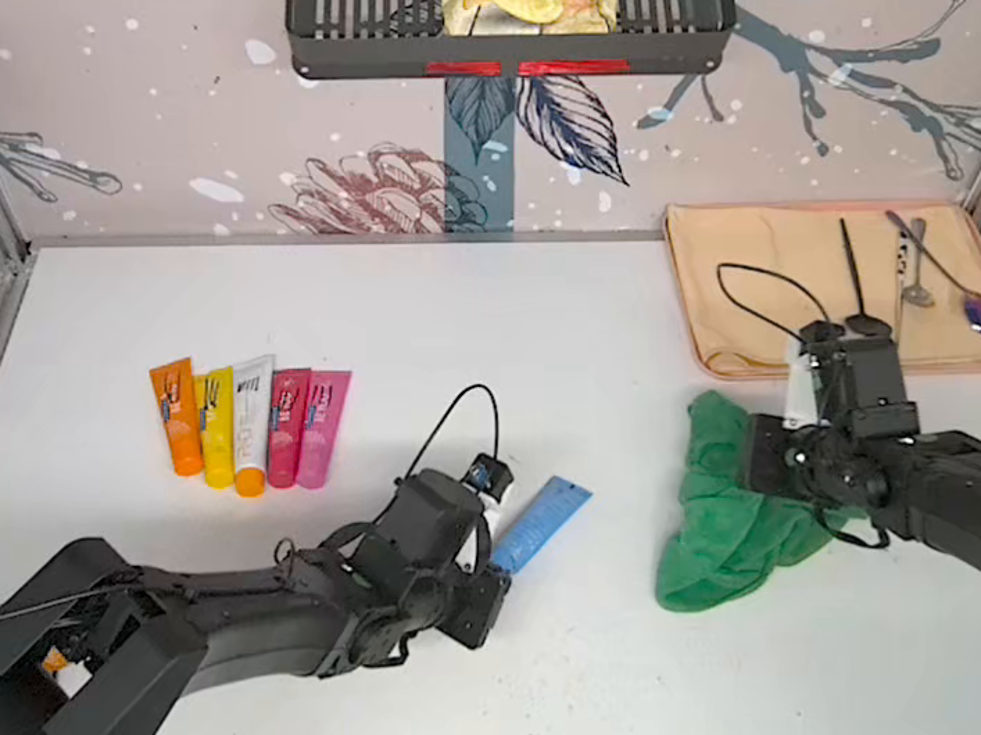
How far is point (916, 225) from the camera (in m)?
1.240
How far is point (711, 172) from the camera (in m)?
1.229
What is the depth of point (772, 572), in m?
0.940
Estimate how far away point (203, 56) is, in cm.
109.5
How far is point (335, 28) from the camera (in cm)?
95.2
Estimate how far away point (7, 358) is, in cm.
113.0
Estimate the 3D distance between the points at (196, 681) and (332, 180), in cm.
81.8
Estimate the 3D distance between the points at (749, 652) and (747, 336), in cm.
36.7
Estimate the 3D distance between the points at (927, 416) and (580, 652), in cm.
47.4
